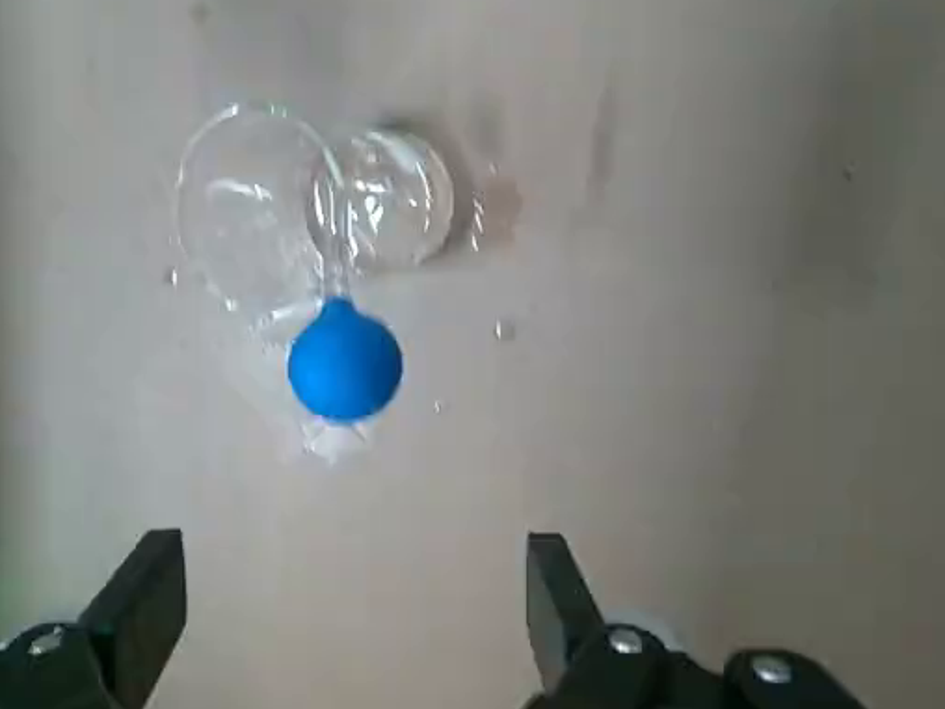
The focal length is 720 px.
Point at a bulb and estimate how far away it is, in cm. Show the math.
Pixel: (345, 361)
Endpoints: (308, 411), (381, 322)
Span in pixels = √((381 − 308)² + (411 − 322)²) = 115 px
True span ≈ 3.4 cm
Depth = focal length × true span / span in pixels = 720 × 3.4 / 115 = 21.3 cm
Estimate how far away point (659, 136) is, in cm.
34.5
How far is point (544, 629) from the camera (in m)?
0.123
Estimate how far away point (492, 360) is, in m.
0.400
